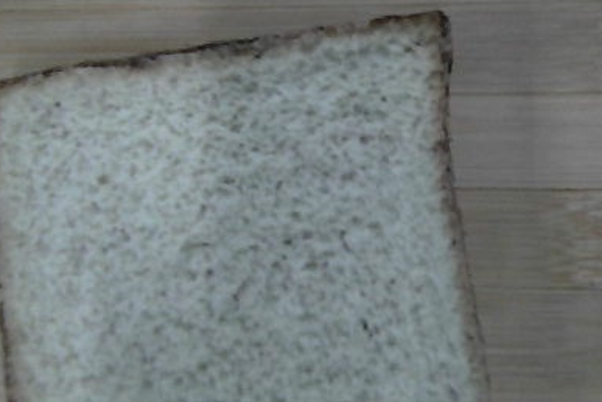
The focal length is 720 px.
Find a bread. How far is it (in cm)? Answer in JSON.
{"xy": [246, 368], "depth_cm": 14.5}
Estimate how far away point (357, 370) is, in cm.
14.3
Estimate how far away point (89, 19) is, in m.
0.18
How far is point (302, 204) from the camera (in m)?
0.15
